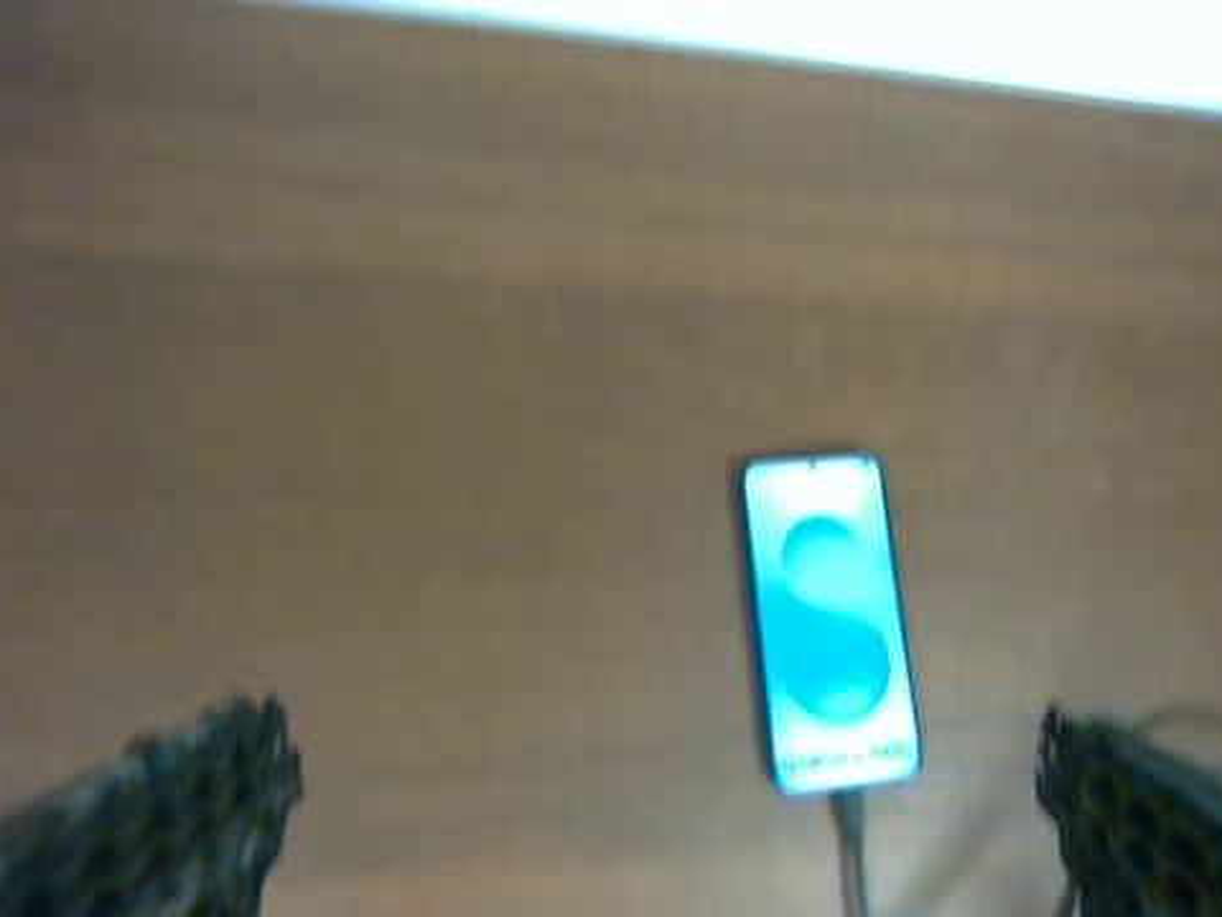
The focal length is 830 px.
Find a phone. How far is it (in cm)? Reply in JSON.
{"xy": [833, 658], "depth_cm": 40.3}
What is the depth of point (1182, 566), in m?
0.464
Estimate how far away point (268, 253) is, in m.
0.401
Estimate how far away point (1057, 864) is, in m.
0.412
